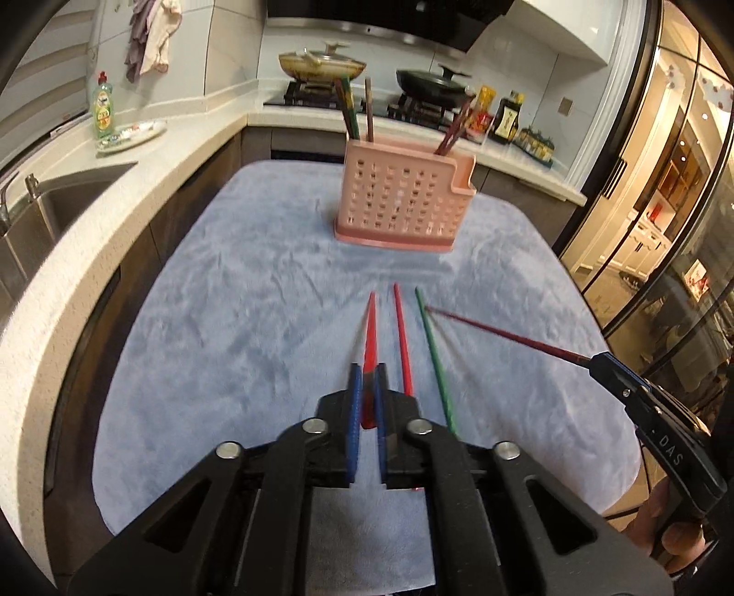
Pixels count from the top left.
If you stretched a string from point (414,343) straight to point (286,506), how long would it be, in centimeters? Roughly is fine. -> 26 centimeters
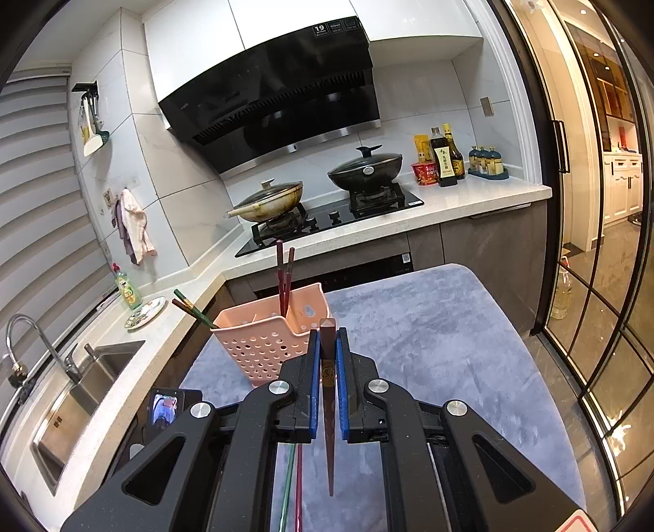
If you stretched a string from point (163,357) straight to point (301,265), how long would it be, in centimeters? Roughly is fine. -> 53 centimeters
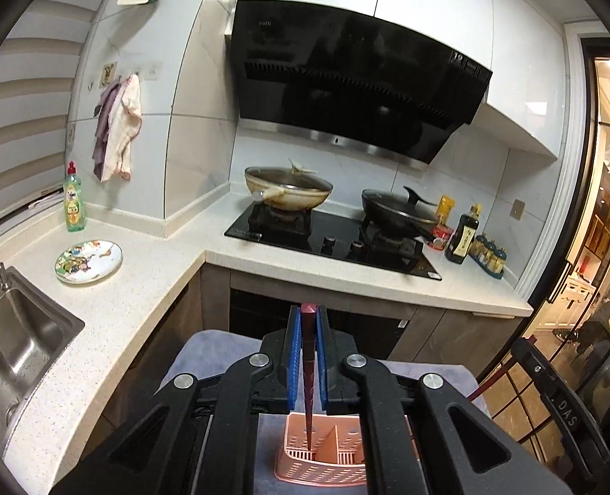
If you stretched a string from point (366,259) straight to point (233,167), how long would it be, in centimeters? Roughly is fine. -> 77 centimeters
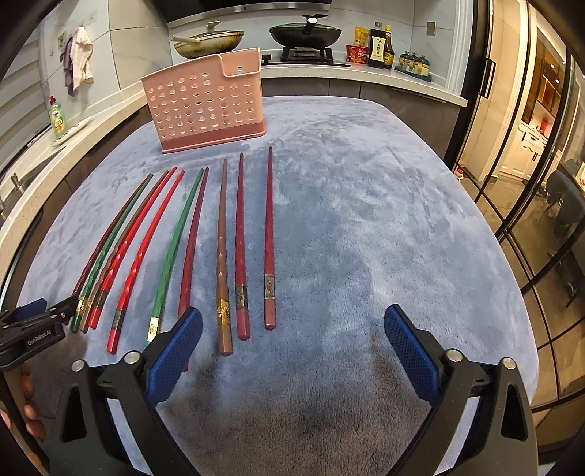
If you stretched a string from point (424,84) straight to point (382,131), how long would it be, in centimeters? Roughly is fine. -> 69 centimeters
